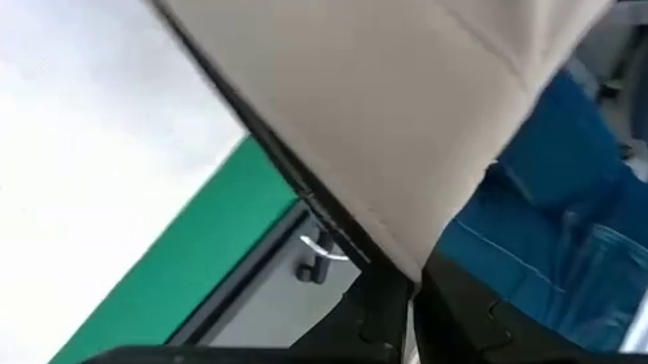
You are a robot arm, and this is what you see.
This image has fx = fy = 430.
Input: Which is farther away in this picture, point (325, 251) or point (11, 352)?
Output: point (325, 251)
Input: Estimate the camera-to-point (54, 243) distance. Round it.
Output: approximately 0.15 m
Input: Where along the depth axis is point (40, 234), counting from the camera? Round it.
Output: approximately 0.15 m
